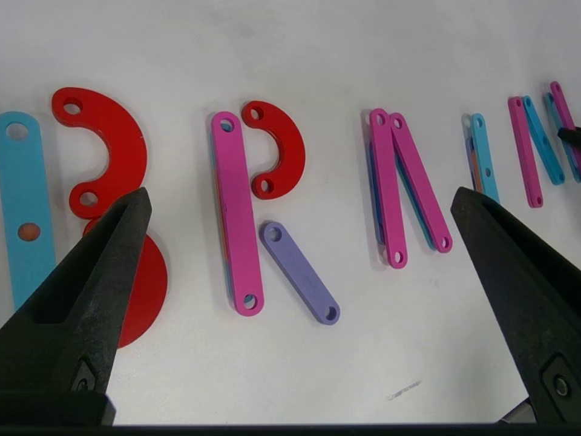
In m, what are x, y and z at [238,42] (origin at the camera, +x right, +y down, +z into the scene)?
(-0.037, -0.125, 0.273)

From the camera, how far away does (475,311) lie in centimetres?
37.7

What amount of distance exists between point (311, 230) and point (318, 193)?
0.029m

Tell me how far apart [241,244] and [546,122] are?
17.40 inches

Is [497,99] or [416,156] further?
[497,99]

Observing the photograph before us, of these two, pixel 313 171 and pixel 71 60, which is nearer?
pixel 71 60

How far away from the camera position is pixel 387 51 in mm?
354

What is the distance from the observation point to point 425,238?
353 mm

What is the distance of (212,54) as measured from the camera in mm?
262

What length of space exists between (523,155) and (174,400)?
1.422 ft

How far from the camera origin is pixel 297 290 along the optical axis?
0.274m

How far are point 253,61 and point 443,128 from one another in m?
0.206

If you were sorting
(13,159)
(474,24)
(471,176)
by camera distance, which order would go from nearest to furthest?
1. (13,159)
2. (471,176)
3. (474,24)

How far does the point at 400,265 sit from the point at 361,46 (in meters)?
0.189

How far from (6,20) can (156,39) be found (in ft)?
0.262

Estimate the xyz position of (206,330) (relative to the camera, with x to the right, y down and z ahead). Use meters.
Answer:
(-0.052, 0.069, 0.239)

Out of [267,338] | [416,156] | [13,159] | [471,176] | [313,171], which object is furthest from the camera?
[471,176]

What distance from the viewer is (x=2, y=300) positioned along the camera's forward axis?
18.6cm

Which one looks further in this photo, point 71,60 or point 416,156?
point 416,156

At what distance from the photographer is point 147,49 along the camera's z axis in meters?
0.238

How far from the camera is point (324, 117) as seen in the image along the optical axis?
1.010ft

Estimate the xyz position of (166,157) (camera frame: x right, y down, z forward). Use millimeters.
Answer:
(-77, -38, 238)

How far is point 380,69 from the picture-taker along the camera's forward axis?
0.347 metres
